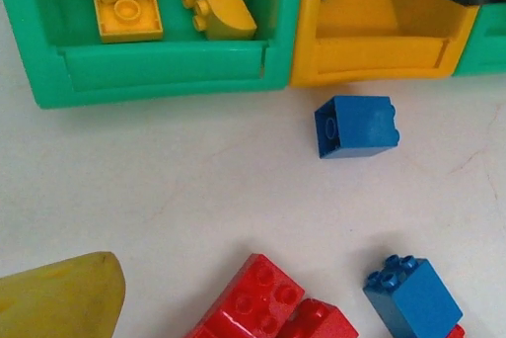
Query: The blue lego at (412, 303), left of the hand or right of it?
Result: right
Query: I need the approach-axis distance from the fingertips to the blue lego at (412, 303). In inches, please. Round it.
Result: 3 in
